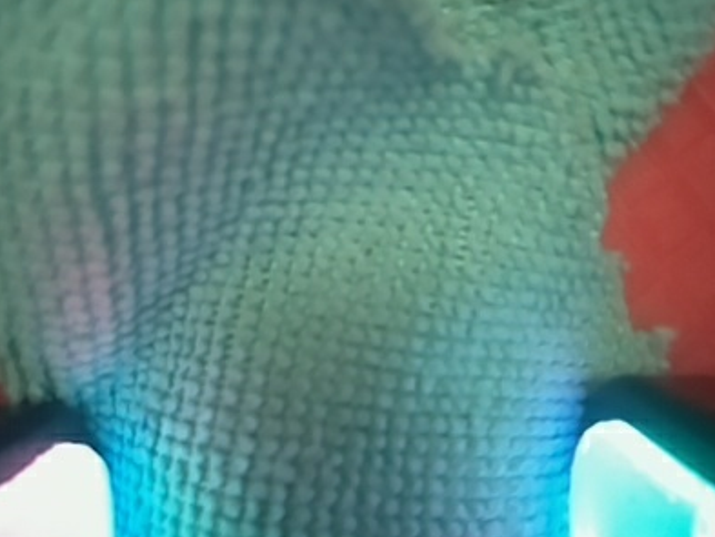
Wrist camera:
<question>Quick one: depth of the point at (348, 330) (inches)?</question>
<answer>2.7 inches.</answer>
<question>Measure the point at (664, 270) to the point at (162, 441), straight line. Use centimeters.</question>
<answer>6.1 centimeters.</answer>
